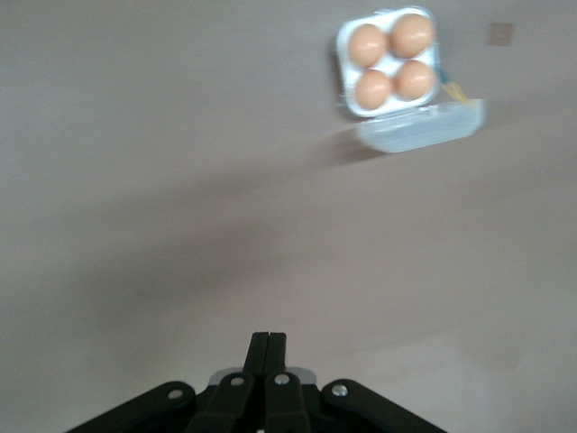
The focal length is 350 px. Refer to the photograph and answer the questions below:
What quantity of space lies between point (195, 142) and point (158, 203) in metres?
0.092

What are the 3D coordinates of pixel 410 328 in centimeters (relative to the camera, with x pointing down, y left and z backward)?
(16.7, -18.4, -53.5)

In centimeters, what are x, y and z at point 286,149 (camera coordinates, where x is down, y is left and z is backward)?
(-8.8, 0.6, -43.1)

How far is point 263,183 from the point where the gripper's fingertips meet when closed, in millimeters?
301

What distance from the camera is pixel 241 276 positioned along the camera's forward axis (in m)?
0.486

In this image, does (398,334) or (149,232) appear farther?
(398,334)

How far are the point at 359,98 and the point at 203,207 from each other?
0.756ft

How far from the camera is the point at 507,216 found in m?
0.480

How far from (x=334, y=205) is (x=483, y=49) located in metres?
0.254

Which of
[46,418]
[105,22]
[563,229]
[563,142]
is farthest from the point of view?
[46,418]

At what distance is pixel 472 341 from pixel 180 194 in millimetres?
496

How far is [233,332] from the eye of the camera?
51.5cm

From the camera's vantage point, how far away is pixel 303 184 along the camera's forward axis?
1.468ft

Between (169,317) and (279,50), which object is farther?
(169,317)

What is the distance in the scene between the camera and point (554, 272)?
51.7 centimetres

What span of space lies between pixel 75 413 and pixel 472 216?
2.201 feet

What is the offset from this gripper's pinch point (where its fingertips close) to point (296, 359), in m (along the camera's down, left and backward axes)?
(0.153, -0.018, -0.375)

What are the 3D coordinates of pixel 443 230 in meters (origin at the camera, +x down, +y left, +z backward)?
(0.014, -0.210, -0.482)

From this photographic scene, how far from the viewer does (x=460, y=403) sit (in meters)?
0.596

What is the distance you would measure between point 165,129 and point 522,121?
0.442 metres

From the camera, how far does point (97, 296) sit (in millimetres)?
481

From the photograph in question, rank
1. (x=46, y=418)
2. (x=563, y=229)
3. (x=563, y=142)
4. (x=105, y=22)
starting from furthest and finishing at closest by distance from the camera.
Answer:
1. (x=46, y=418)
2. (x=563, y=229)
3. (x=563, y=142)
4. (x=105, y=22)

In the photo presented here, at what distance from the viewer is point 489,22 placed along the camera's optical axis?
1.301ft

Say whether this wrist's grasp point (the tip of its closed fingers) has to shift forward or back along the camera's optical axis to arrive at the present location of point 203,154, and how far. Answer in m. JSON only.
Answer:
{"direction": "forward", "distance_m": 0.262}

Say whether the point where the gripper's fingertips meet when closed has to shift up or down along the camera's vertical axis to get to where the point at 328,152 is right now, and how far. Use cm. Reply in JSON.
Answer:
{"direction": "up", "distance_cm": 14.6}

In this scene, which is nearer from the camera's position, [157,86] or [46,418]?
[157,86]

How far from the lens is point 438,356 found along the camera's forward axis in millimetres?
558
